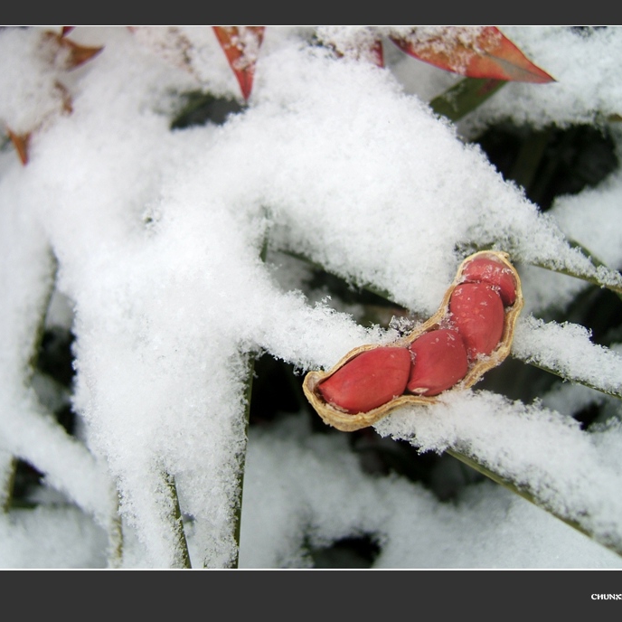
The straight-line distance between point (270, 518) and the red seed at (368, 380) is 7.7 cm.
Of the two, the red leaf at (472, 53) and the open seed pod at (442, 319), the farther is the red leaf.
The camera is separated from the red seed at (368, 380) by 12.9 cm.
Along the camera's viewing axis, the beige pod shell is 13.5 cm out.
